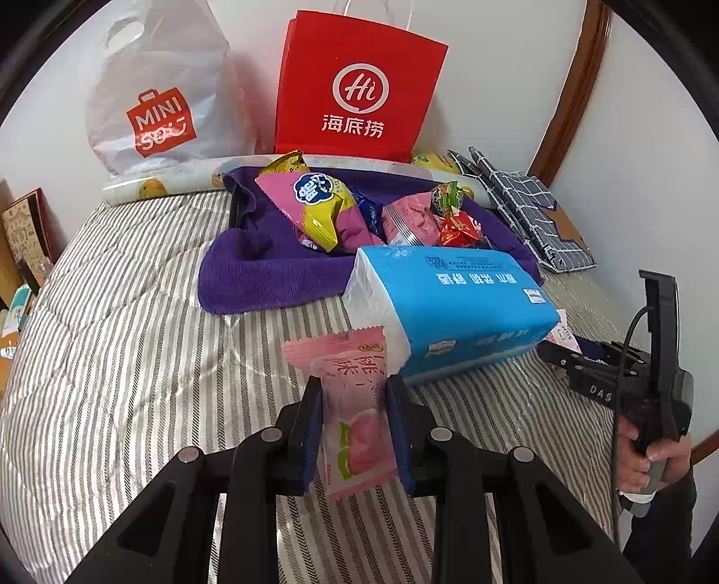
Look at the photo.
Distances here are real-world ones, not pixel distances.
**How much is the distance from the point at x=142, y=238 to the point at x=285, y=170? Answer in a sentence.**
I'd say 178 millimetres.

**How much is the distance from the point at x=427, y=213 to the point at x=332, y=84? Answer in a sentence.**
I'd say 255 millimetres.

**How much is the distance from the point at x=227, y=347 to the point at x=221, y=199? Answer in a sentence.**
I'd say 227 millimetres.

